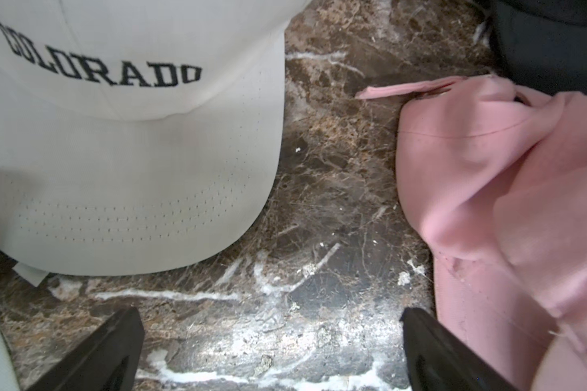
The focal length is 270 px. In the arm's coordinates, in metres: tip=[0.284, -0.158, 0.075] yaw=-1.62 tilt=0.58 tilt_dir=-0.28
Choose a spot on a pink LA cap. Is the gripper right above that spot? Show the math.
Pink LA cap: at (513, 198)
Spot straight below the gripper: (253, 268)
Offset right in the picture: about 0.114 m
Offset up in the picture: about 0.039 m
Picture right, in the arm's axes = (cos(yaw), sin(yaw)) = (cos(-1.62), sin(-1.62)) = (-0.049, -0.999)
Picture up, in the arm's axes = (-sin(yaw), cos(yaw)) = (0.999, -0.049)
Move = offset right * picture right + offset up * picture up = 0.114 * (-0.049, -0.999) + 0.039 * (0.999, -0.049) = (0.033, -0.116) m
Goal = tip + move = (0.284, -0.158) + (0.033, -0.116) = (0.317, -0.274) m
Length of the move = sqrt(0.033^2 + (-0.116)^2) = 0.121 m
Lined up (within 0.02 m)? 0.121 >= 0.02, so no
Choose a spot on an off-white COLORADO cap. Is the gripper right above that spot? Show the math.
Off-white COLORADO cap: at (118, 53)
Spot straight below the gripper: (253, 268)
Offset right in the picture: about -0.053 m
Offset up in the picture: about 0.086 m
Picture right, in the arm's axes = (cos(yaw), sin(yaw)) = (cos(-1.62), sin(-1.62)) = (-0.049, -0.999)
Picture up, in the arm's axes = (-sin(yaw), cos(yaw)) = (0.999, -0.049)
Move = offset right * picture right + offset up * picture up = -0.053 * (-0.049, -0.999) + 0.086 * (0.999, -0.049) = (0.089, 0.049) m
Goal = tip + move = (0.284, -0.158) + (0.089, 0.049) = (0.373, -0.109) m
Length of the move = sqrt(0.089^2 + 0.049^2) = 0.102 m
Lined up (within 0.02 m)? 0.102 >= 0.02, so no
